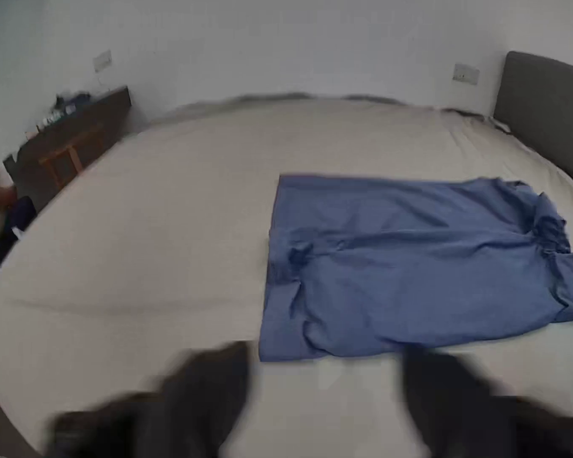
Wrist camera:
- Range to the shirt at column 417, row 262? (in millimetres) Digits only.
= 278
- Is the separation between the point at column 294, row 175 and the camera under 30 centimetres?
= no
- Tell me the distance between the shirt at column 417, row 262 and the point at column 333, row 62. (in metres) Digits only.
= 1.189
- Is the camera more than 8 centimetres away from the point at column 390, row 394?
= yes
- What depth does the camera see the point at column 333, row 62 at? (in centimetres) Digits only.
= 104.2
